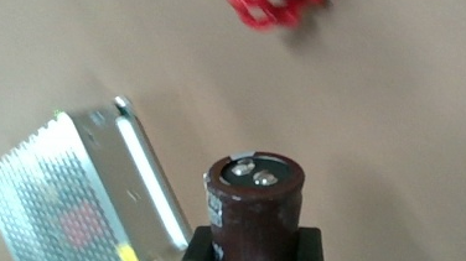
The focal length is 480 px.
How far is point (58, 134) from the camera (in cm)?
26.5
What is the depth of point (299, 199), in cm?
14.5
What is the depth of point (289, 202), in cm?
13.9
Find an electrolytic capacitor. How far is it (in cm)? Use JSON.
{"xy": [257, 252], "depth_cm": 13.8}
